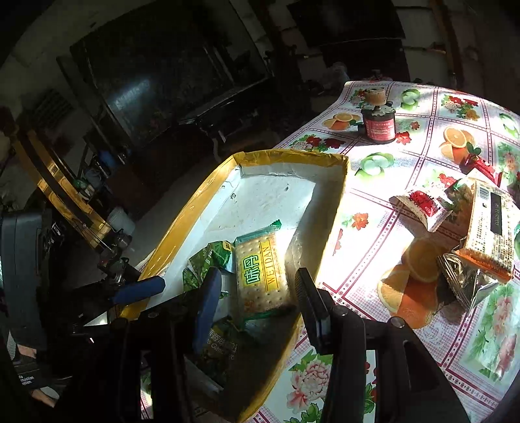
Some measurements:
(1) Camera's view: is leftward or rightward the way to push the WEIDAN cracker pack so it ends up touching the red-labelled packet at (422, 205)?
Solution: Rightward.
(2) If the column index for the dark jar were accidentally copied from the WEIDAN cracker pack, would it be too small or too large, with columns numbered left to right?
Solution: Too small.
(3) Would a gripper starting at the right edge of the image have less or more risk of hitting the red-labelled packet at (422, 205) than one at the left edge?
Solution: More.
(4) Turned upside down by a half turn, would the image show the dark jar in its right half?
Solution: No.
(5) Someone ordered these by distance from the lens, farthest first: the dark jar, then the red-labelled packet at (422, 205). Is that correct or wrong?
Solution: Correct.
